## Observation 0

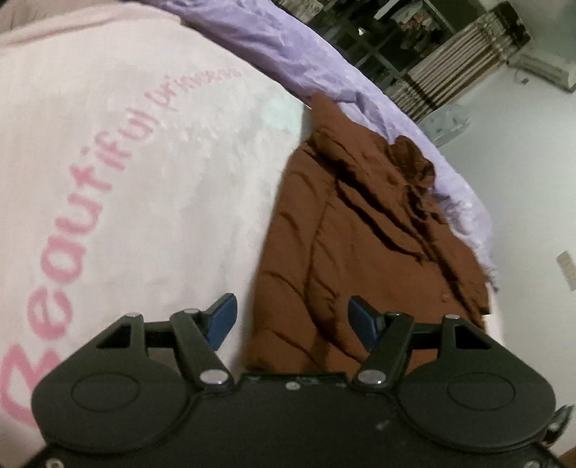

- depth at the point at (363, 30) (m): 2.393
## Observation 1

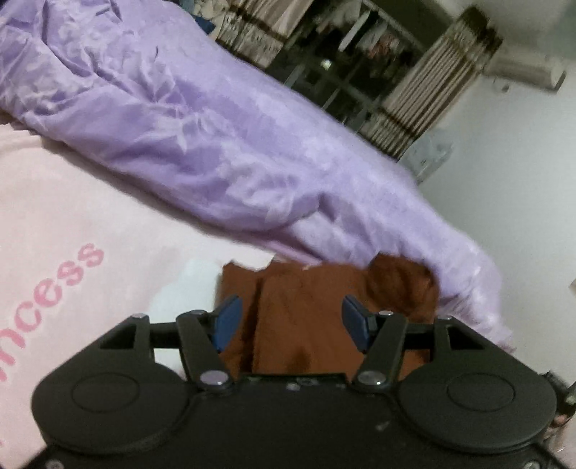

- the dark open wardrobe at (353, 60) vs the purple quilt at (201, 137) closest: purple quilt
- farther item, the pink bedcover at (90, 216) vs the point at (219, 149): point at (219, 149)
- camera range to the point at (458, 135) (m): 1.939
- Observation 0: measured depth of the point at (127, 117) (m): 0.171
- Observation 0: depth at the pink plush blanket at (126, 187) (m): 0.147
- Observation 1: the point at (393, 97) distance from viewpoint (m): 1.968
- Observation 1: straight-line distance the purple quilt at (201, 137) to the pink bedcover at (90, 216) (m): 0.183
